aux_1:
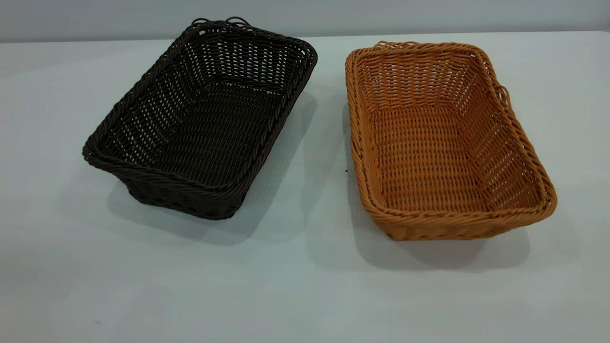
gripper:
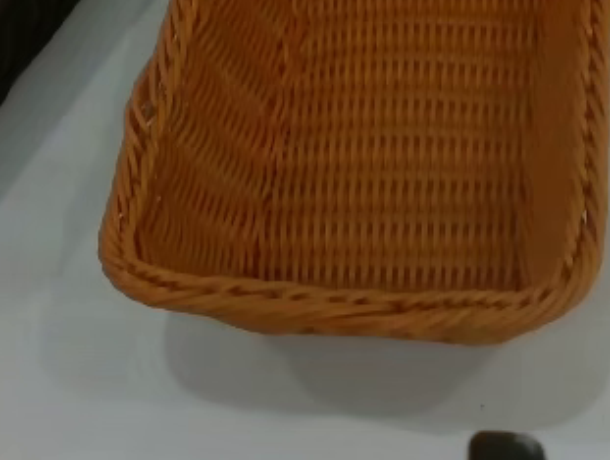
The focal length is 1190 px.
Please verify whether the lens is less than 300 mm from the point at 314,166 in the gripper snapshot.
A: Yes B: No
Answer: B: No
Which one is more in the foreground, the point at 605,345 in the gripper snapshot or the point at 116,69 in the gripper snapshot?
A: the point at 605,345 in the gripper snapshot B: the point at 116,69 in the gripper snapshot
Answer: A: the point at 605,345 in the gripper snapshot
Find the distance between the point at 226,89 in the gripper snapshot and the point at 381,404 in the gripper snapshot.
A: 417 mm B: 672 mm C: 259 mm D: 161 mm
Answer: D: 161 mm
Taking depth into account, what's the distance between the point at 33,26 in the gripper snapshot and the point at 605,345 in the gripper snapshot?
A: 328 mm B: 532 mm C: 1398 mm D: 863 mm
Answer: A: 328 mm
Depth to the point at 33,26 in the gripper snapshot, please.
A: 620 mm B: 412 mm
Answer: A: 620 mm
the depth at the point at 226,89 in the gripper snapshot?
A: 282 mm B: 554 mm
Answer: B: 554 mm
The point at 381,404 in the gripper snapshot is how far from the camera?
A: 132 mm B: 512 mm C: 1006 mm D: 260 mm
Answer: B: 512 mm
